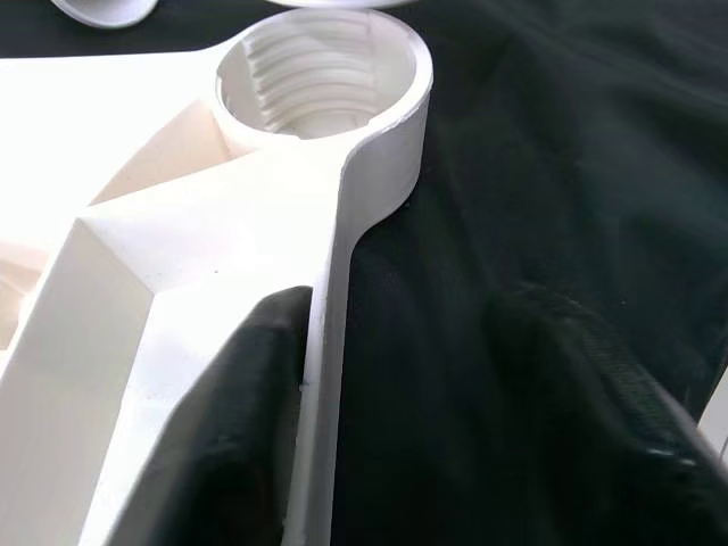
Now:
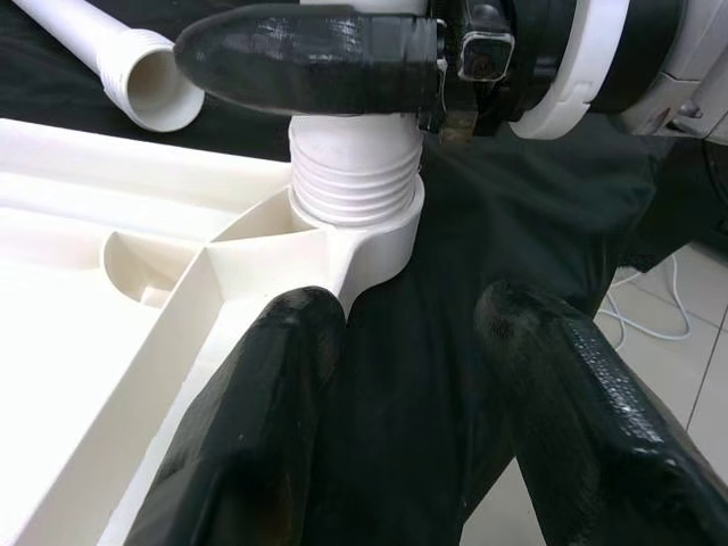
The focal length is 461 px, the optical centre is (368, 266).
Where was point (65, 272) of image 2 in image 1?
out of view
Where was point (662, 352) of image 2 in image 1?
out of view
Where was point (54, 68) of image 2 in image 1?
out of view
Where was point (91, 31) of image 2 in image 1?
out of view
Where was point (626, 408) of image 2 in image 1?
on the gripper
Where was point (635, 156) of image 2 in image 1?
out of view
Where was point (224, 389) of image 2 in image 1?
on the gripper
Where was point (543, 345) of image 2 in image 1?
on the gripper
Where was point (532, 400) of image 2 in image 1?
on the gripper
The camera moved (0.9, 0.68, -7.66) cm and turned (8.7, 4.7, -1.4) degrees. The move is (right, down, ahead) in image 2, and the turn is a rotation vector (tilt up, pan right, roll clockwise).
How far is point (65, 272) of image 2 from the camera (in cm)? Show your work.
Same point in image 1: out of view, so can't triangulate
Estimated depth ~ 16.8 cm
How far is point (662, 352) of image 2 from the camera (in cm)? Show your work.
Same point in image 1: out of view, so can't triangulate
Estimated depth ~ 89.4 cm
